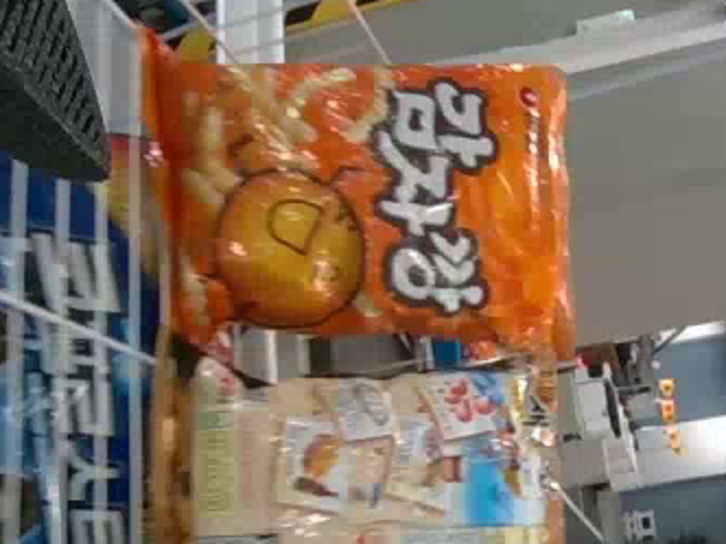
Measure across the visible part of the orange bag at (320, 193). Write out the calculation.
Real size ≈ 21.2 cm
Opposite edges: (161, 188), (568, 203)
Apparent size = √((568 − 161)² + (203 − 188)²) = 407 px
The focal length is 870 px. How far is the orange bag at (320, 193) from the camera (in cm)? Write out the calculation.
Depth = focal length × real size / apparent size = 870 × 21.2 / 407 = 45.3 cm
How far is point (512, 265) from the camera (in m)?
0.449
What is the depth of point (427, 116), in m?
0.441
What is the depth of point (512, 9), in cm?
185.2
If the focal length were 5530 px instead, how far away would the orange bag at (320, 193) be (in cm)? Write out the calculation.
Depth = focal length × real size / apparent size = 5530 × 21.2 / 407 = 288.0 cm
